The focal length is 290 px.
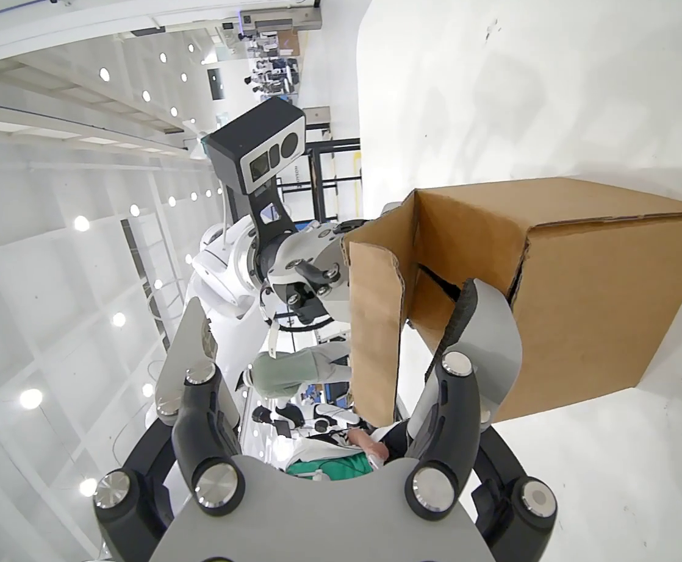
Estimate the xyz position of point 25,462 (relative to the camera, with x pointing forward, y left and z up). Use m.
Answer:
(2.980, 3.735, -2.156)

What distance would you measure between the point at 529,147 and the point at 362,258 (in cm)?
14.1

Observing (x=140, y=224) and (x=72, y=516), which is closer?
(x=72, y=516)

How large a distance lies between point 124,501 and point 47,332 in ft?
16.49

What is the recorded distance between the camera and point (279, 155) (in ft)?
0.67

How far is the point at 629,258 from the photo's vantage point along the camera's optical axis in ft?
0.29

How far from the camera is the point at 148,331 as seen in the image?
16.081ft

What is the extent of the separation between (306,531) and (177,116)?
22.267ft

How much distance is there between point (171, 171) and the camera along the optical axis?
5.56 m

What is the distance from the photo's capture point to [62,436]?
343.4cm

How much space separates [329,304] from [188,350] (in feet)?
0.31

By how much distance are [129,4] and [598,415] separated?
13.812 feet

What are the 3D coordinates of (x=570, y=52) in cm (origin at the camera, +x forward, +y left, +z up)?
(13.7, -11.1, 11.1)

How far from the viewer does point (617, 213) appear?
9.0 centimetres

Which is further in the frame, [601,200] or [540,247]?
[601,200]

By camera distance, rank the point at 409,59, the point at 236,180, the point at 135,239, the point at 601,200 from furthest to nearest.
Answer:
the point at 135,239 > the point at 409,59 > the point at 236,180 > the point at 601,200

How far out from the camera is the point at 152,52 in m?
4.81

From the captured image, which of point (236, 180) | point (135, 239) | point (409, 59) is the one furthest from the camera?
point (135, 239)

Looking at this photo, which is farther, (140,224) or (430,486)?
(140,224)

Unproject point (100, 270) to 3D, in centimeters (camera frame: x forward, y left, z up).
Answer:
(417.7, 366.3, 13.5)

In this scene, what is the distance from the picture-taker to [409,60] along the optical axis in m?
0.31

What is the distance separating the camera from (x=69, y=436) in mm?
3509

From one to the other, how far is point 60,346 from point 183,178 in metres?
3.72
